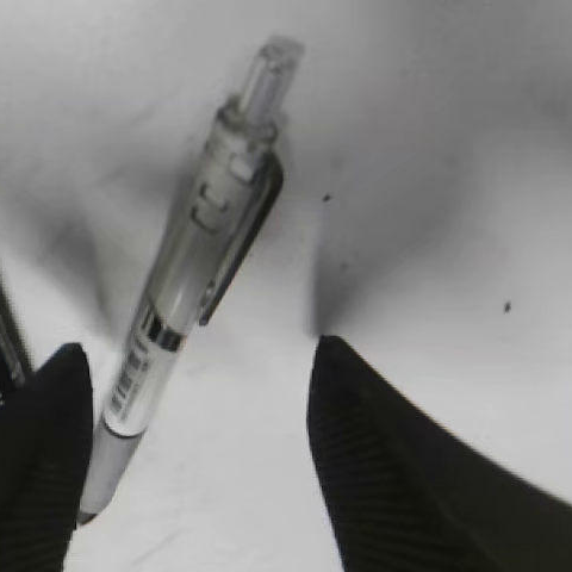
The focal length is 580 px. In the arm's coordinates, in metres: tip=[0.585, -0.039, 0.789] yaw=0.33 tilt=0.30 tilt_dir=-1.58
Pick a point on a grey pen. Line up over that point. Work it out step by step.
Grey pen: at (182, 286)
Where the gripper would land: (208, 332)
Gap right in the image ≈ -0.004 m
Gap up in the image ≈ 0.022 m
Image right, in the arm's axes = (cos(yaw), sin(yaw)) = (cos(0.33), sin(0.33)) = (0.946, 0.324)
Image up, in the arm's axes = (-sin(yaw), cos(yaw)) = (-0.324, 0.946)
Move = gap right · image right + gap up · image up = -0.004 · (0.946, 0.324) + 0.022 · (-0.324, 0.946) = (-0.011, 0.020) m
New position = tip + move = (0.585, -0.039) + (-0.011, 0.020) = (0.574, -0.019) m
Distance to move = √((-0.011)² + 0.020²) = 0.023 m
Already lined up (within 0.02 m)? 0.023 ≥ 0.02, so no
